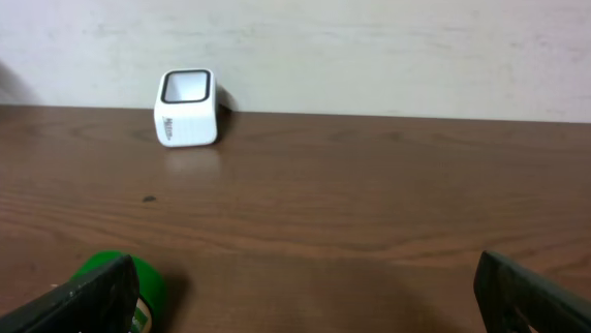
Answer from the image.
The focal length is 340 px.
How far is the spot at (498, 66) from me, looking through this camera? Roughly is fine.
Approximately 53 cm.
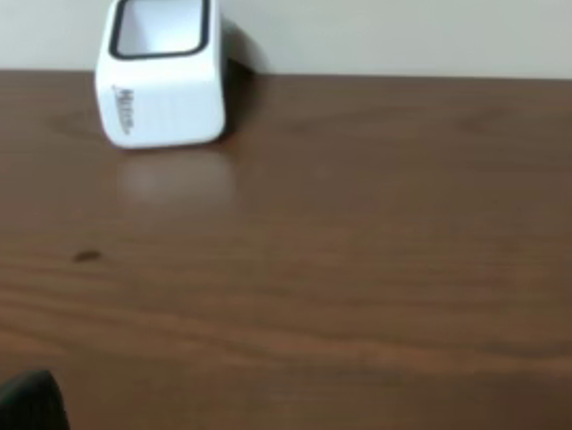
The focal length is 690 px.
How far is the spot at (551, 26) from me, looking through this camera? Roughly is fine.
Approximately 54 cm.
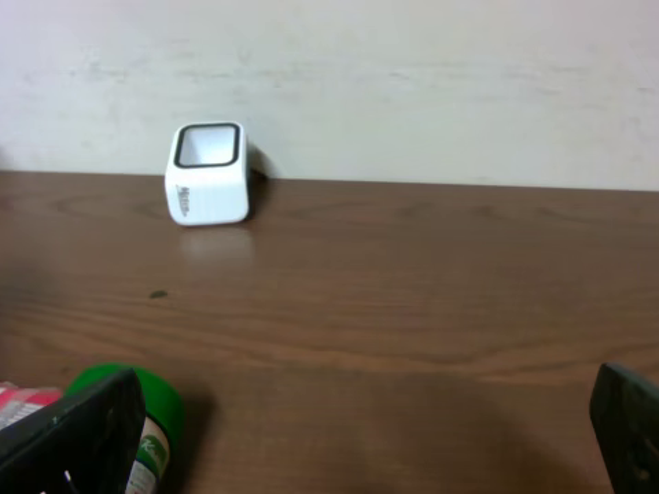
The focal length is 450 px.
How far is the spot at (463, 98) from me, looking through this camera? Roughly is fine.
Approximately 53 cm.
